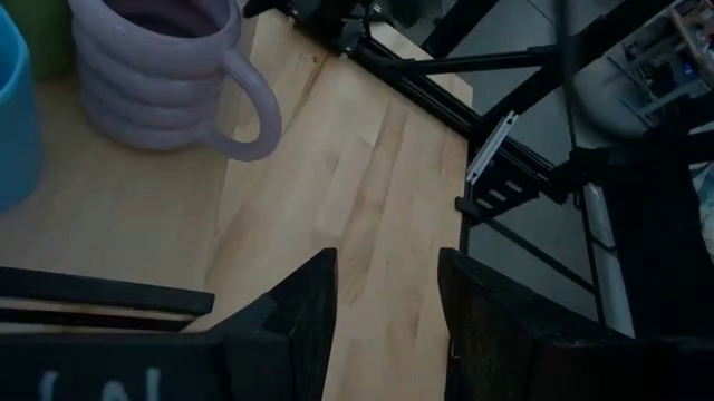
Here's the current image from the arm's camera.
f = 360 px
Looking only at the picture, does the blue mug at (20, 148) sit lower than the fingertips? No.
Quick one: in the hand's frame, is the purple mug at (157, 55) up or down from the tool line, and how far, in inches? You'd move 2.6 in up.
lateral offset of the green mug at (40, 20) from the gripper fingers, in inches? From here, 7.5 in to the left.
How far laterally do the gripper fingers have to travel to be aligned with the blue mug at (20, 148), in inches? It comes to 7.0 in to the left.
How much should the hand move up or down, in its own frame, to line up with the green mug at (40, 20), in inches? You'd move 3.3 in up.
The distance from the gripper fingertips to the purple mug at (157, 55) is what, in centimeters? 17.7 cm from the fingertips.
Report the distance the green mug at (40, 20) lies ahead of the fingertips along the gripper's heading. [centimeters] Estimated 12.9 cm.
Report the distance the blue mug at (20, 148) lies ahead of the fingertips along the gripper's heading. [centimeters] It's 7.8 cm.
